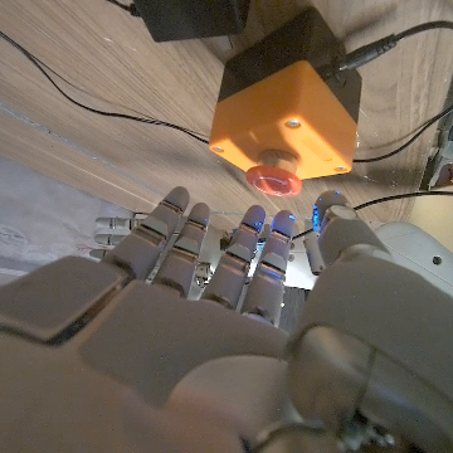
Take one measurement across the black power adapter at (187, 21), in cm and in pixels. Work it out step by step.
True size: about 5.6 cm
Edges: (144, 21), (246, 21)
Apparent size = 246 - 144 = 102 px
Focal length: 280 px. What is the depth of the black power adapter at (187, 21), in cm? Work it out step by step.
Distance = focal length * true size / apparent size = 280 * 5.6 / 102 = 15.4 cm
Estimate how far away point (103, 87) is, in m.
0.274
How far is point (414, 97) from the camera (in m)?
0.210
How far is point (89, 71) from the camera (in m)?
0.253
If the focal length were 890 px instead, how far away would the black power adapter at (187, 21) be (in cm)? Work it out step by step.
Distance = focal length * true size / apparent size = 890 * 5.6 / 102 = 48.9 cm
